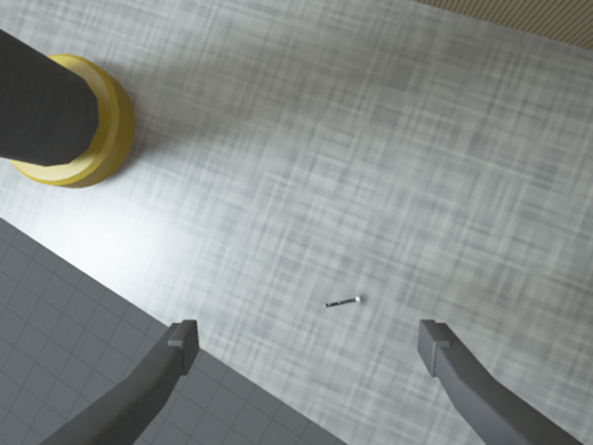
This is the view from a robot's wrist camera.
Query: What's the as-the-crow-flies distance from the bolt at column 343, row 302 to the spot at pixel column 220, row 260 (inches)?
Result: 3.4 in
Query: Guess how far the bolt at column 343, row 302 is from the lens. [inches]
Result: 8.5 in
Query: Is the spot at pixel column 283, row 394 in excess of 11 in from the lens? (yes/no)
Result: no
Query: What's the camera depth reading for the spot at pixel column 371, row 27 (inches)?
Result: 8.7 in
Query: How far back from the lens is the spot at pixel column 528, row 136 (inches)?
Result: 8.2 in
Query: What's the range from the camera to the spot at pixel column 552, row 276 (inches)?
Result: 8.0 in
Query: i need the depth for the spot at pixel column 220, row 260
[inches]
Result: 9.1 in
